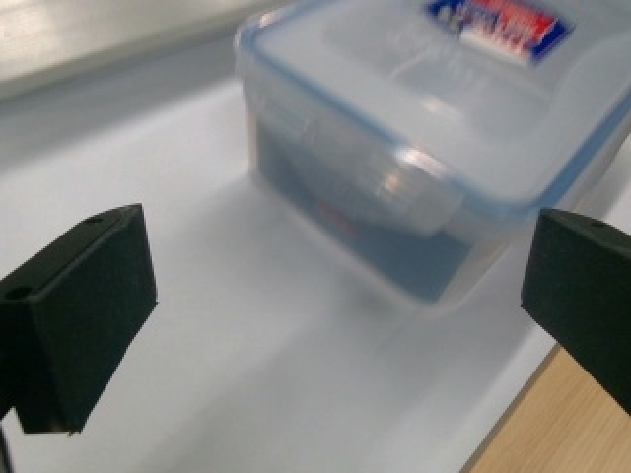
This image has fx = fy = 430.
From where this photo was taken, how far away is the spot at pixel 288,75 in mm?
140

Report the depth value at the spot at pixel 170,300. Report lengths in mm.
161

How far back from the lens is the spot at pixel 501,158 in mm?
129

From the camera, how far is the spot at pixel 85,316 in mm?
75

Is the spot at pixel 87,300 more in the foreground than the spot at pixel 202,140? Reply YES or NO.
YES

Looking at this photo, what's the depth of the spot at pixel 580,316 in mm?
82

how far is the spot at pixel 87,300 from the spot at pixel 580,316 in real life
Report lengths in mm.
92

